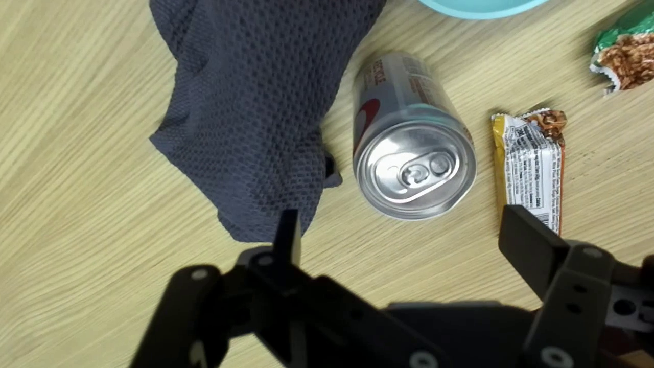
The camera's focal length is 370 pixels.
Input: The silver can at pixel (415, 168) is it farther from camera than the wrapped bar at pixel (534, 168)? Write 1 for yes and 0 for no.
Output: 0
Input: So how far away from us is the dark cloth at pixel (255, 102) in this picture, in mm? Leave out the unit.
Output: 197
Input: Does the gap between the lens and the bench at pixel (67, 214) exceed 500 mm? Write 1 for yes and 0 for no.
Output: 0
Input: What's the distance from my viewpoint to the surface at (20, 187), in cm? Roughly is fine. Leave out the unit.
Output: 32
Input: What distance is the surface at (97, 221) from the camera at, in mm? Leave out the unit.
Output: 333
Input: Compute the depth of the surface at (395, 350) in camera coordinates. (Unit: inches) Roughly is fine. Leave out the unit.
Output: 3
